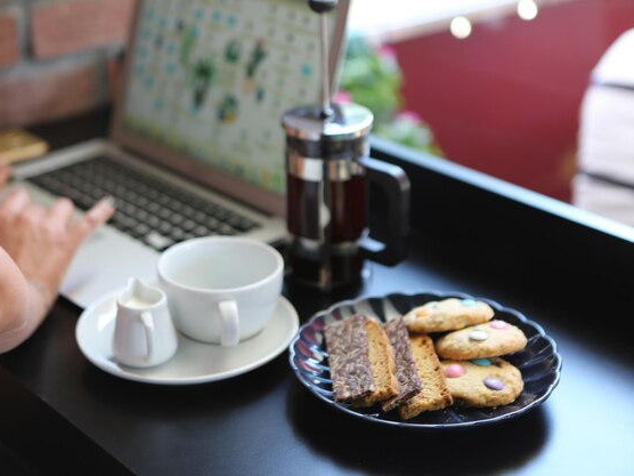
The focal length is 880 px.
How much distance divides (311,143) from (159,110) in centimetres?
44

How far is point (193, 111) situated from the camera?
1.22 metres

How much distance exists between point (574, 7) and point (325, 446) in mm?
1699

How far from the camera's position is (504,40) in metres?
2.20

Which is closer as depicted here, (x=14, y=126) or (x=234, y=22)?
(x=234, y=22)

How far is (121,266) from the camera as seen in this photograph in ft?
3.29

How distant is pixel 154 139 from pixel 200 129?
0.35 ft

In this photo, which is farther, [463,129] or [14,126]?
[463,129]

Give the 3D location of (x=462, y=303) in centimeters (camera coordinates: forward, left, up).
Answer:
(84, -14, -6)

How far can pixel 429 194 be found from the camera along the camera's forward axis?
1.08 meters

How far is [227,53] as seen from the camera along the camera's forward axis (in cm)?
116

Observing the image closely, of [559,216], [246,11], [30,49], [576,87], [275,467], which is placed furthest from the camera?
[576,87]

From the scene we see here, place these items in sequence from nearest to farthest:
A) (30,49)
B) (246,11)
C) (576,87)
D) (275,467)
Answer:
(275,467), (246,11), (30,49), (576,87)

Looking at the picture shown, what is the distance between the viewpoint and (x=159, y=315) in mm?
797

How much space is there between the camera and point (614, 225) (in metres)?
0.91

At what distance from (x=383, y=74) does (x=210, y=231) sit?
892 millimetres

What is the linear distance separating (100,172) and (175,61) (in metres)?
0.19

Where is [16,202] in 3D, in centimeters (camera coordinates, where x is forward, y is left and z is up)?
(98, 34, 4)

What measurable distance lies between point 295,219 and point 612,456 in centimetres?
41

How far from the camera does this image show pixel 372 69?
6.07 ft

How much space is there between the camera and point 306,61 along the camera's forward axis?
1057 mm

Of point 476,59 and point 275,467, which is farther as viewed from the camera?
point 476,59

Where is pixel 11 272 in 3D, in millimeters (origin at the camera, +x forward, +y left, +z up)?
(758, 265, -30)
